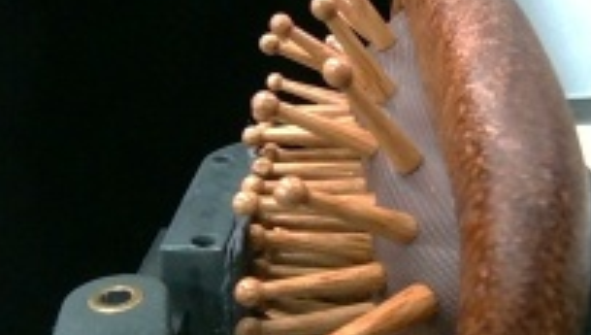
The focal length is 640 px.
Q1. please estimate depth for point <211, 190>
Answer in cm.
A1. Roughly 10.0 centimeters.

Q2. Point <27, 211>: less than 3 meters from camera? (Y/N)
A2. Y.

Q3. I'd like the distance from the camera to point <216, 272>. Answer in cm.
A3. Roughly 8.4 centimeters.

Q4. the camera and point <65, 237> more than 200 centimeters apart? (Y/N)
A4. N.

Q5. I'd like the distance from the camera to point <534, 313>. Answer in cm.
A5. Maybe 6.6 centimeters.

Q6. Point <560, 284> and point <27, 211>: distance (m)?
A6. My estimate is 1.224 meters.

